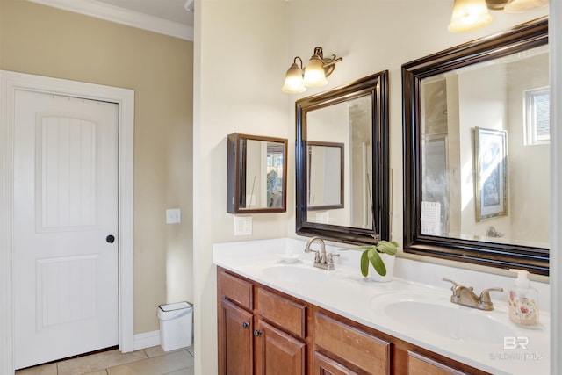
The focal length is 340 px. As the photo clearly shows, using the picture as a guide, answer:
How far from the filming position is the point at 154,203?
9.53 feet

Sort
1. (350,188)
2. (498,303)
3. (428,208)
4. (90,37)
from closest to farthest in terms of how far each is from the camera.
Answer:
(498,303)
(428,208)
(350,188)
(90,37)

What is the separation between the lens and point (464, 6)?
123cm

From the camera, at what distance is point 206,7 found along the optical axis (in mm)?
2119

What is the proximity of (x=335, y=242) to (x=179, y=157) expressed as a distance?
1699mm

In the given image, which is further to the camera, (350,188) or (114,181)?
(114,181)

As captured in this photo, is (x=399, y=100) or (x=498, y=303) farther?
(x=399, y=100)

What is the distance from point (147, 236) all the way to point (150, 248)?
0.11 metres

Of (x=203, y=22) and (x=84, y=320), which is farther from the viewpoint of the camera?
(x=84, y=320)

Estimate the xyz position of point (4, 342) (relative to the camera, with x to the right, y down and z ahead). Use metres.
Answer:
(-1.90, 1.07, 2.34)

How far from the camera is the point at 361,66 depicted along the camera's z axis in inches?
73.6

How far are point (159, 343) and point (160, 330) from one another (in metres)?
0.12

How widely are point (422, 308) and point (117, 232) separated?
7.91 ft

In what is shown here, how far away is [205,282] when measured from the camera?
2.12 meters

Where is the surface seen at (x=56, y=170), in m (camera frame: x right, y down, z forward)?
(-1.70, -0.13, 2.58)

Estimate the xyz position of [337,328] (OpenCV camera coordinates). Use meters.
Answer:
(0.21, 0.52, 1.27)

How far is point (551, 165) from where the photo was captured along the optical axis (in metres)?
0.48

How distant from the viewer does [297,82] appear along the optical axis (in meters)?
2.04

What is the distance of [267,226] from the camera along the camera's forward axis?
2.33m

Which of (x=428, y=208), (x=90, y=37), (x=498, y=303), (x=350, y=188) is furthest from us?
(x=90, y=37)

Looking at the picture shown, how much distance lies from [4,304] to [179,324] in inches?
47.7

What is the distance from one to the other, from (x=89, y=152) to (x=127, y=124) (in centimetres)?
37

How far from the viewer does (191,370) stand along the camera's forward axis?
98.0 inches
